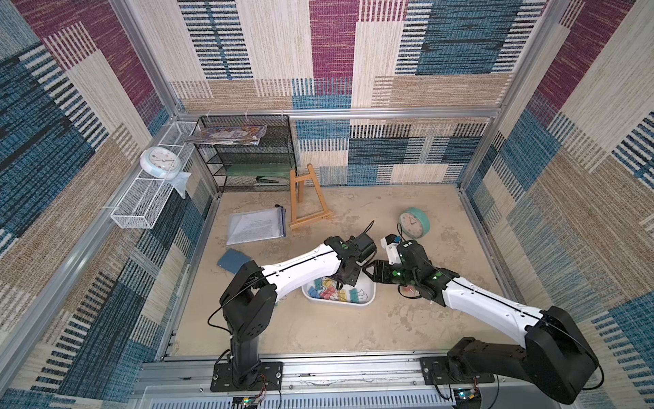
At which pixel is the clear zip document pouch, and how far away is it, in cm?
(246, 226), 108.4 cm
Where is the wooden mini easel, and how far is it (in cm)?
(295, 222), 104.3 cm
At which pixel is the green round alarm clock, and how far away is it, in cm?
(414, 222), 99.0 cm
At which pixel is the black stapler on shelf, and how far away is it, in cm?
(260, 180), 112.7 cm
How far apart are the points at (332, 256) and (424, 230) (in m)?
0.52
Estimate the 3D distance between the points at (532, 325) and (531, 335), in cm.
2.4
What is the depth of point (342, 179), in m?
1.24
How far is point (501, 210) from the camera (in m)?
1.00
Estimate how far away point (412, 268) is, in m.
0.67
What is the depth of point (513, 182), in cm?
93.1
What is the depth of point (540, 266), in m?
0.82
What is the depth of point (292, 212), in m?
1.02
